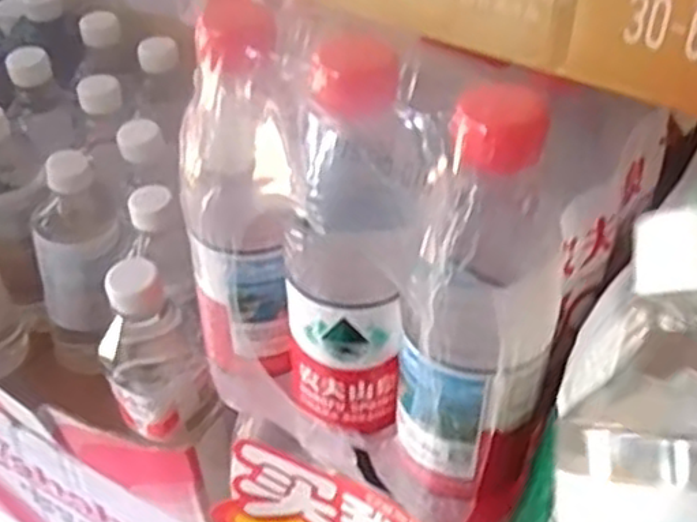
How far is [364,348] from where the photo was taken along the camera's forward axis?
37.5 centimetres

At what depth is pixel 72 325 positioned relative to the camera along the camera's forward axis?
67.6cm

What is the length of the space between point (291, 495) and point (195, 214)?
18.1 centimetres

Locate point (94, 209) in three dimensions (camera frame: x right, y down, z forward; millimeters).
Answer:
(-187, -38, 619)

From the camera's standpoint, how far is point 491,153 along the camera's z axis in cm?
28.8

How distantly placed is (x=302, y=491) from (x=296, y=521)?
2.8cm

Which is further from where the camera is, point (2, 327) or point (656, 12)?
point (2, 327)

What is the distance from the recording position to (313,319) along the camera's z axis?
37.2cm

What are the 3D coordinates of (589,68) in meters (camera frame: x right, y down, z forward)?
(0.083, -0.066, 0.300)

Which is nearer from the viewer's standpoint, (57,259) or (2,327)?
(57,259)

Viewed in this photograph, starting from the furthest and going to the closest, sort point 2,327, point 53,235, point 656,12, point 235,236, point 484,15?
point 2,327, point 53,235, point 235,236, point 484,15, point 656,12

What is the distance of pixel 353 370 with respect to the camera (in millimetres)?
386

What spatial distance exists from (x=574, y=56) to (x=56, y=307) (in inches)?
18.85

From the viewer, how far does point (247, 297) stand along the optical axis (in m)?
0.406

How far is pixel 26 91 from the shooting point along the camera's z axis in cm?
65.9

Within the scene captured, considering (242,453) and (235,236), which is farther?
(242,453)

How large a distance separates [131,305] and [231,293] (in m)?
0.098

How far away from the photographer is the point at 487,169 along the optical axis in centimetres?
29.0

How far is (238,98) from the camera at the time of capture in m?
0.349

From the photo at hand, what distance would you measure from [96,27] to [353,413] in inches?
17.56

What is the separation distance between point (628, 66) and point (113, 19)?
0.515m

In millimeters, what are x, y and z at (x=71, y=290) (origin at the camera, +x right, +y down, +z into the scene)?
(-214, 23, 647)

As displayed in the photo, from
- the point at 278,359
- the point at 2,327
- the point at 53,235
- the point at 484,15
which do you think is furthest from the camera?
the point at 2,327
